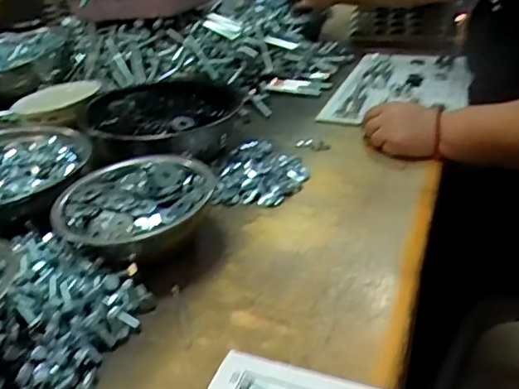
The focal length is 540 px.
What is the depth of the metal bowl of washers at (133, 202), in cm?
60.9
